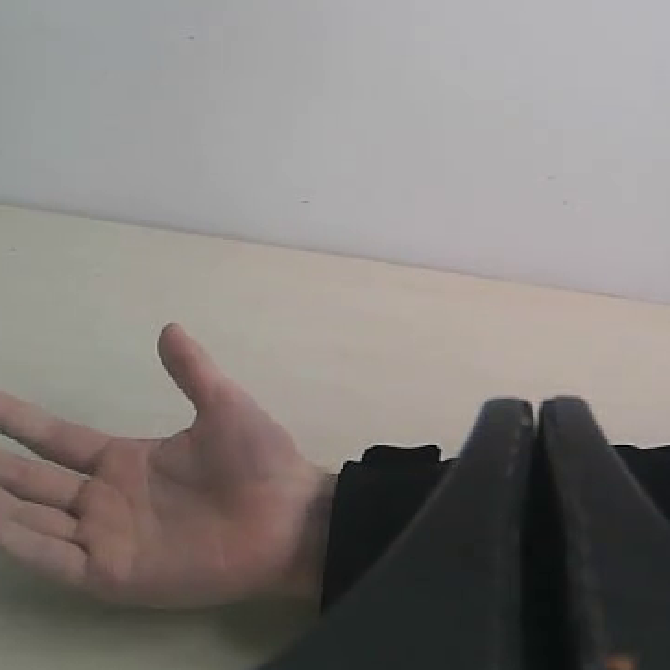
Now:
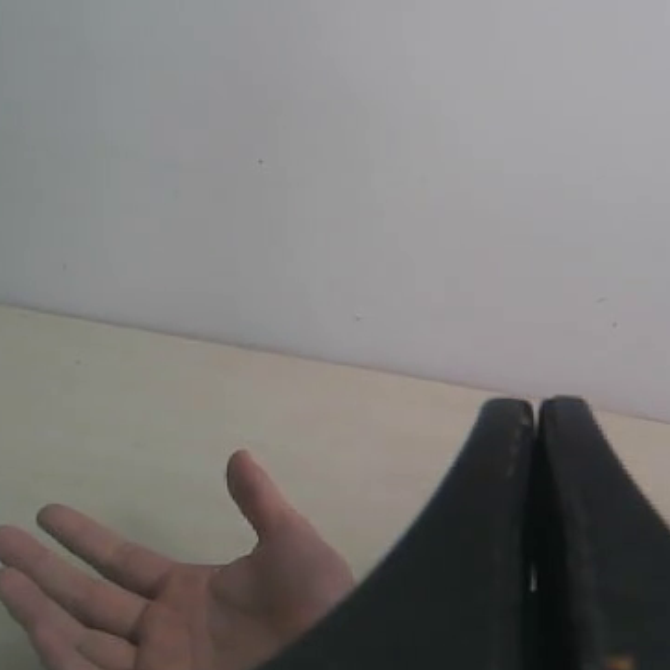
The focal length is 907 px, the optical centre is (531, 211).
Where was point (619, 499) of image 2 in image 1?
on the gripper
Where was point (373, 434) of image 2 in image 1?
[318, 312]
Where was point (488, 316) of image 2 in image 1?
[433, 192]
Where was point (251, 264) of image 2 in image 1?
[182, 143]
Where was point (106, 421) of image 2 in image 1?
[36, 304]
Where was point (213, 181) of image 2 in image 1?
[134, 54]
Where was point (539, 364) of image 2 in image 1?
[487, 240]
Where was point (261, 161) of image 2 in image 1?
[184, 31]
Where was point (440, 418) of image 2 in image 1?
[387, 295]
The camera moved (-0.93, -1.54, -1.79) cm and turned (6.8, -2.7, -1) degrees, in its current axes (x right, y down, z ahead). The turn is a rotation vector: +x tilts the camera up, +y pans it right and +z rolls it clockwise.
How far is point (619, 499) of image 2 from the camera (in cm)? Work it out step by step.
Match in image 1: it moves with the camera, so can't triangulate
Depth ~ 9.0 cm
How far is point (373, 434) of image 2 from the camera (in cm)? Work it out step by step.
Match in image 1: (318, 312)
Lens distortion: small
Corrected for the turn = (318, 312) rotated by (-6.8, 2.7, 1) degrees = (356, 418)
Disparity in x = 356 - 373 = -17 px
Pixels from centre = 356 - 531 = -175 px
Depth = (focal length * move right - pixels from centre * move ahead) / disparity = (907 * (-0.93) - (-175) * (-1.79)) / (-17) = (-843.51 - 313.25) / (-17) = -1156.76 / (-17) = 68.0 cm
